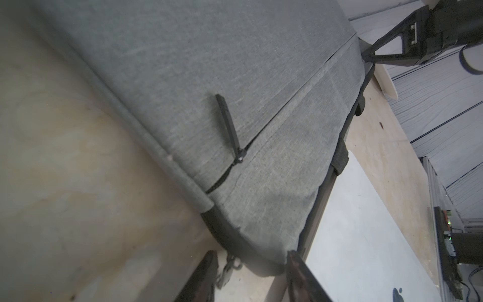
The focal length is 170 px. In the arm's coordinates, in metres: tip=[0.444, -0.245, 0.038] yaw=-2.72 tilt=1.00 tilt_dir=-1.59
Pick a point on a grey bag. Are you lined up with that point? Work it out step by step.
Grey bag: pixel (269, 53)
Spot straight below the gripper: (228, 247)
Gap right in the picture ≈ 0.004 m
Gap up in the picture ≈ 0.121 m
Picture right, in the arm's axes = (cos(yaw), sin(yaw)) = (cos(-2.72), sin(-2.72)) = (-0.912, -0.409)
Picture up, in the arm's axes = (-sin(yaw), cos(yaw)) = (0.409, -0.912)
Move = gap right × picture right + gap up × picture up = 0.004 × (-0.912, -0.409) + 0.121 × (0.409, -0.912) = (0.046, -0.112) m
Goal = tip + move = (0.444, -0.245) + (0.046, -0.112) = (0.490, -0.357) m
Distance to move = √(0.046² + (-0.112)²) = 0.121 m
Lined up (within 0.02 m)? 0.121 ≥ 0.02, so no
